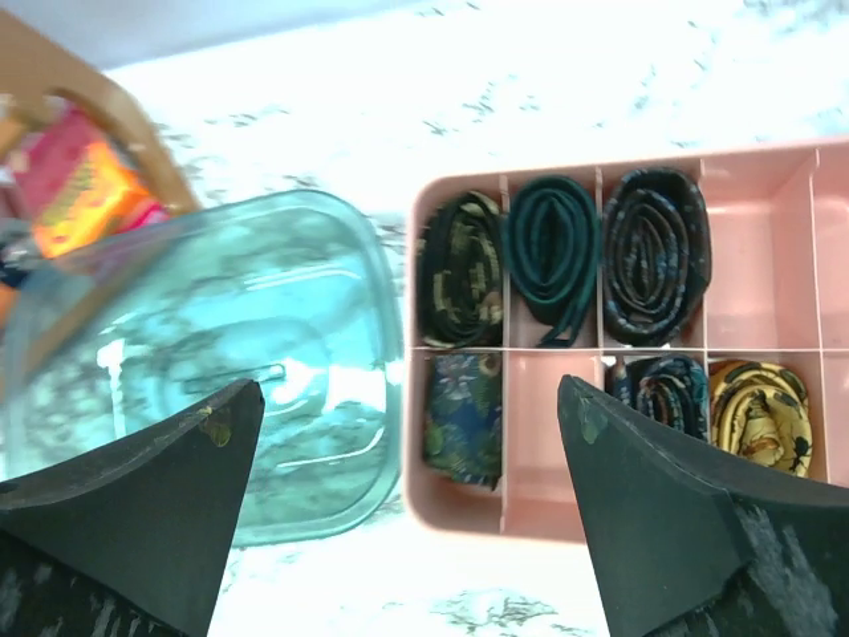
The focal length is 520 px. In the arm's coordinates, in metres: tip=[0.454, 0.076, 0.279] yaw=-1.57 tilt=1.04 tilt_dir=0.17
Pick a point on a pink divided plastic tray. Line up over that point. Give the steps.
Pink divided plastic tray: at (776, 299)
Spot straight below the gripper: (504, 393)
Error right in the image ≈ 0.179 m
Error up in the image ≈ 0.061 m
Image right, in the arm's axes = (cos(yaw), sin(yaw)) = (cos(-1.57), sin(-1.57)) = (0.001, -1.000)
Image up, in the arm's axes = (-sin(yaw), cos(yaw)) = (1.000, 0.001)
Move = error right × image right + error up × image up = 0.179 × (0.001, -1.000) + 0.061 × (1.000, 0.001) = (0.061, -0.179) m
Goal = tip + move = (0.454, 0.076) + (0.061, -0.179) = (0.515, -0.103) m
Distance to move = √(0.061² + (-0.179)²) = 0.189 m
Lined up already (within 0.02 m)? 0.189 ≥ 0.02, so no
